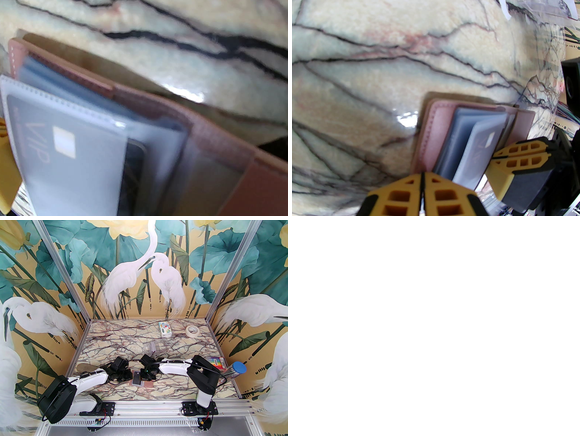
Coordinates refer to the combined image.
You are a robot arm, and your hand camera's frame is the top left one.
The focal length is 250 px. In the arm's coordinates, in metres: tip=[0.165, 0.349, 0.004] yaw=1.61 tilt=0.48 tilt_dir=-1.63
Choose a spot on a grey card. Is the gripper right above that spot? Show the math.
Grey card: at (60, 163)
Where the gripper would land: (158, 208)
Error right in the picture ~ -0.030 m
Error up in the picture ~ 0.025 m
Picture right, in the arm's axes = (cos(yaw), sin(yaw)) = (cos(1.61), sin(1.61)) = (-0.039, 0.999)
Picture up, in the arm's axes = (-sin(yaw), cos(yaw)) = (-0.999, -0.039)
Move = error right * picture right + error up * picture up = -0.030 * (-0.039, 0.999) + 0.025 * (-0.999, -0.039) = (-0.024, -0.031) m
New position = tip + move = (0.165, 0.349) + (-0.024, -0.031) = (0.141, 0.318) m
Length of the move = sqrt((-0.024)**2 + (-0.031)**2) = 0.039 m
Lined up (within 0.02 m)? 0.039 >= 0.02, so no
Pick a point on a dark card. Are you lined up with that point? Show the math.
Dark card: at (132, 171)
Where the gripper would land: (158, 208)
Error right in the picture ~ -0.004 m
Error up in the picture ~ 0.029 m
Picture right, in the arm's axes = (cos(yaw), sin(yaw)) = (cos(1.61), sin(1.61)) = (-0.039, 0.999)
Picture up, in the arm's axes = (-sin(yaw), cos(yaw)) = (-0.999, -0.039)
Move = error right * picture right + error up * picture up = -0.004 * (-0.039, 0.999) + 0.029 * (-0.999, -0.039) = (-0.029, -0.005) m
New position = tip + move = (0.165, 0.349) + (-0.029, -0.005) = (0.136, 0.344) m
Length of the move = sqrt((-0.029)**2 + (-0.005)**2) = 0.029 m
Lined up (within 0.02 m)? 0.029 >= 0.02, so no
